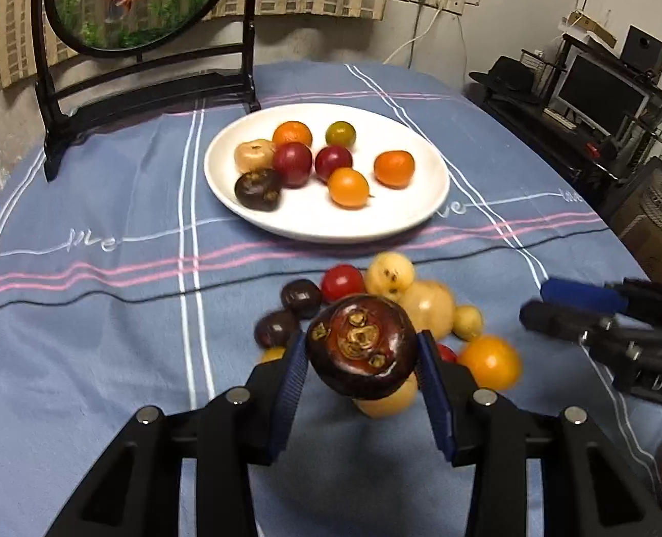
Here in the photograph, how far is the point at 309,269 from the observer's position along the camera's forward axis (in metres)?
0.250

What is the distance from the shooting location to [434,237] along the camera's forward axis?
0.279 metres

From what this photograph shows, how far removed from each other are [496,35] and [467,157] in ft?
3.914

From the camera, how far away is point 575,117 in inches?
40.01

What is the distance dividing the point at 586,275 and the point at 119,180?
1.795ft

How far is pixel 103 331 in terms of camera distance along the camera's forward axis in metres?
0.182

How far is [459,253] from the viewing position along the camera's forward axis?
0.270 meters

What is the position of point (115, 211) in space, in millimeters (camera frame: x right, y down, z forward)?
(-228, -56, 268)

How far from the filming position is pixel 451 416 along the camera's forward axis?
0.235 ft

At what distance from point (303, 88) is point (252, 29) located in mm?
149

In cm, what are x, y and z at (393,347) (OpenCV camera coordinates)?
(2.2, 2.8, 10.7)

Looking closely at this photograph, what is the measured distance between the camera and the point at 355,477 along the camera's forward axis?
0.153 metres

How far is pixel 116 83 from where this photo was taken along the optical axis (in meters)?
0.772

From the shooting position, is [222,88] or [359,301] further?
[222,88]

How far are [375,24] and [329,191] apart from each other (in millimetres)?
1030

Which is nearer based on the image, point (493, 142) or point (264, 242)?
point (264, 242)

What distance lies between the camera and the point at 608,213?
60.3cm

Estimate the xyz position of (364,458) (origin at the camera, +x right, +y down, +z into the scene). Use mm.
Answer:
(18, 113, 161)

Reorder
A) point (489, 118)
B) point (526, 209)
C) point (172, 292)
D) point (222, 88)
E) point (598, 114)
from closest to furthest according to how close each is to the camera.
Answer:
point (172, 292) < point (526, 209) < point (222, 88) < point (489, 118) < point (598, 114)

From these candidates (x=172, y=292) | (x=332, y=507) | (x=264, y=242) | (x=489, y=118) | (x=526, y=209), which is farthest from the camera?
(x=489, y=118)

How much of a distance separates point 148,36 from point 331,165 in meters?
0.352

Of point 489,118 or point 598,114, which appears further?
point 598,114

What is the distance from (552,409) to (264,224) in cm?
26.4
